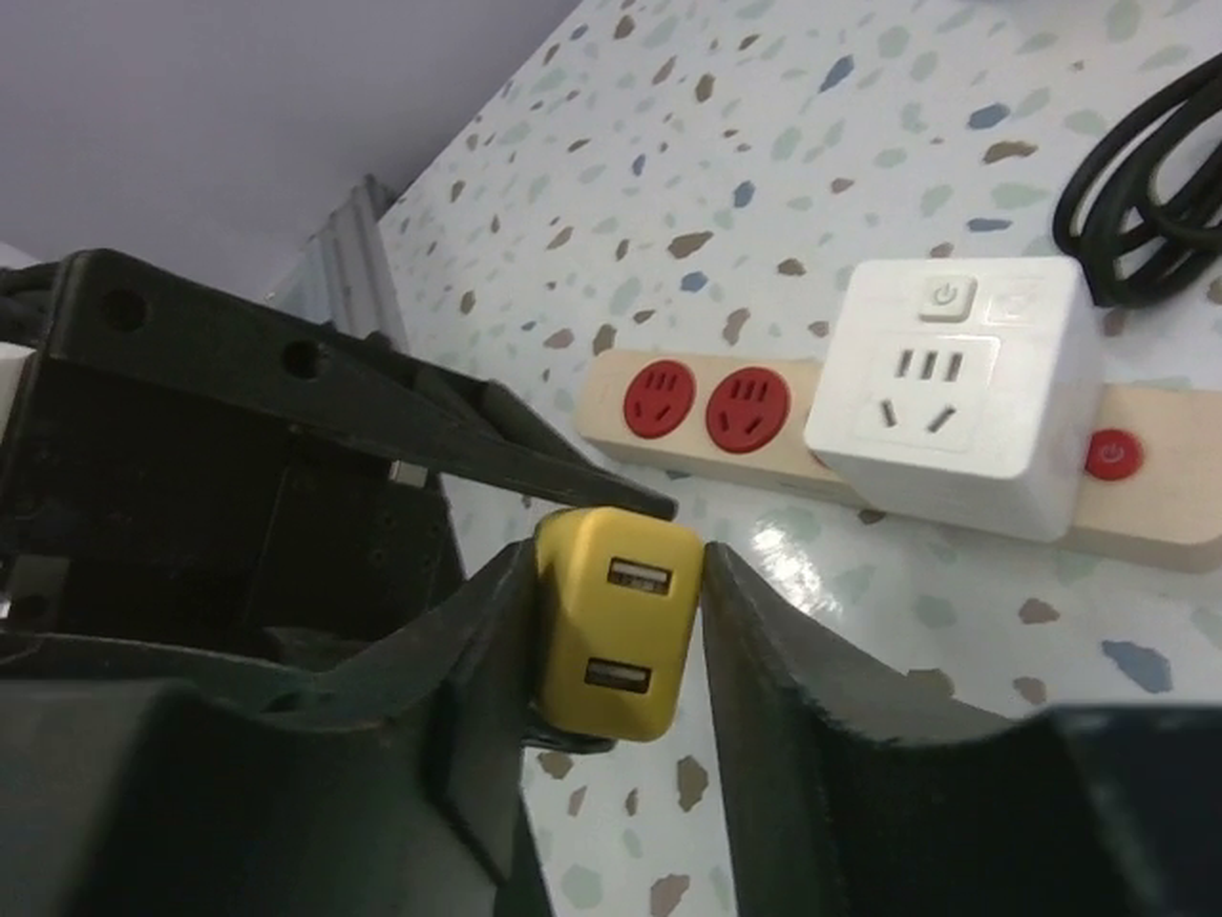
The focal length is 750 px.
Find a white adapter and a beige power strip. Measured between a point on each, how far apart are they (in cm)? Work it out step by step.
White adapter: at (955, 394), depth ≈ 18.5 cm
Beige power strip: at (1165, 520), depth ≈ 20.1 cm
Gap in the image plane ≈ 7.2 cm
Depth gap = 20.1 - 18.5 = 1.6 cm
Straight-line distance = √(gap in the image plane² + depth gap²) = √(7.2² + 1.6²) = 7.4 cm
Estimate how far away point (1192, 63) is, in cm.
26.8
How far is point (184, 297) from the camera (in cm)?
14.4
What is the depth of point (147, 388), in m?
0.155
